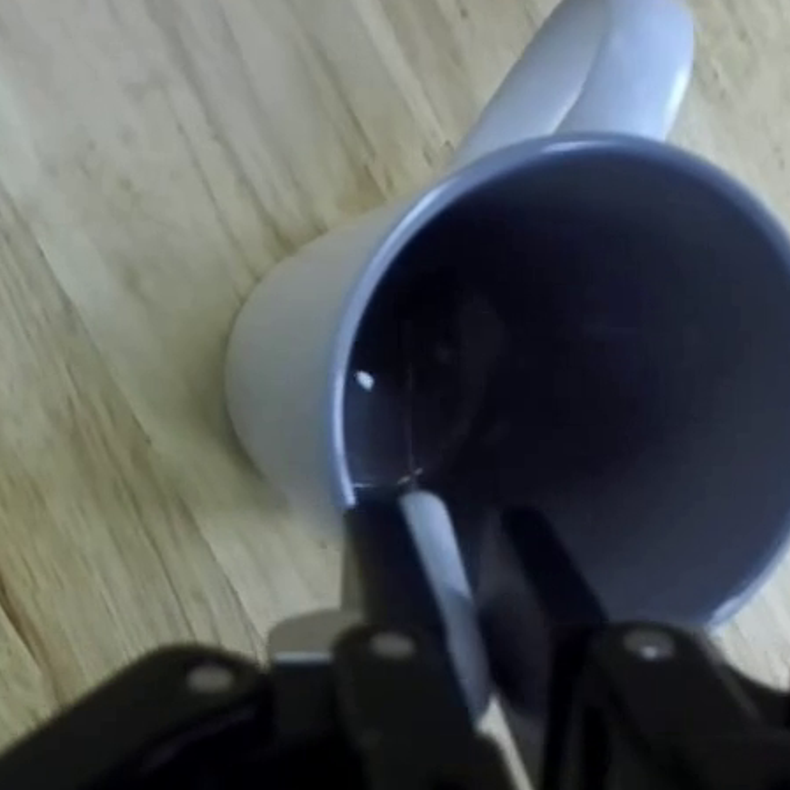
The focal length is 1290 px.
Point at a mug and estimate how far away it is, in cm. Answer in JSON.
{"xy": [539, 345], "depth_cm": 29.4}
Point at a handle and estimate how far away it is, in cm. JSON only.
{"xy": [602, 73], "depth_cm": 21.6}
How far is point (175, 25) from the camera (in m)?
0.307
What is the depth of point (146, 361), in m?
0.314
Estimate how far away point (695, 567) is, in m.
0.217
